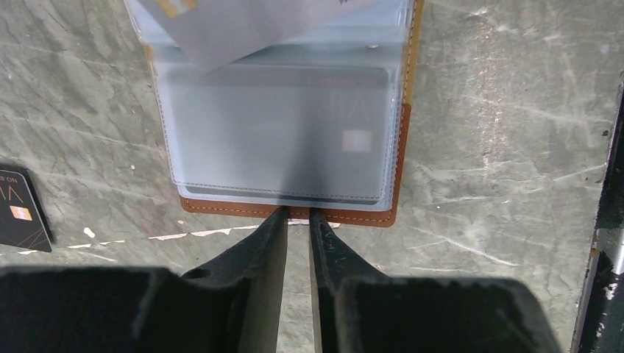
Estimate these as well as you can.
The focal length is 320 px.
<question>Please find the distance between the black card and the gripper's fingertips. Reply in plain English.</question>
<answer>Estimated at 165 mm.</answer>
